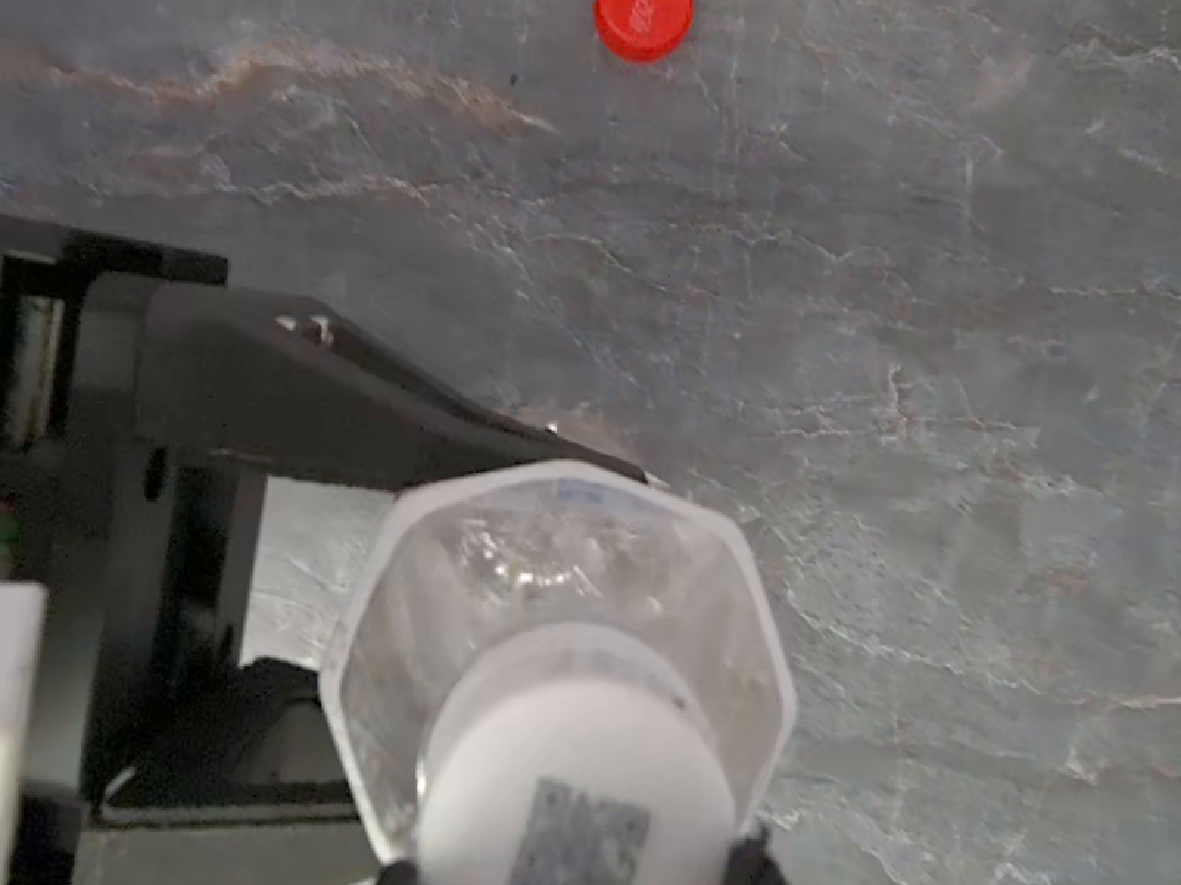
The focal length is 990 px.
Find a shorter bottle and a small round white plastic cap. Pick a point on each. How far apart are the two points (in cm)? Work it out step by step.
Shorter bottle: pixel (551, 669), depth ~ 9.2 cm
Small round white plastic cap: pixel (572, 779), depth ~ 8.9 cm
Offset in the image plane ~ 0.8 cm
Depth offset = 9.2 - 8.9 = 0.3 cm
Total distance = sqrt(offset in the image plane**2 + depth offset**2) = sqrt(0.8**2 + 0.3**2) = 0.9 cm
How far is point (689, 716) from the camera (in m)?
0.092
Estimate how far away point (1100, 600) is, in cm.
31.0
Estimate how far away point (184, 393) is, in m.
0.142
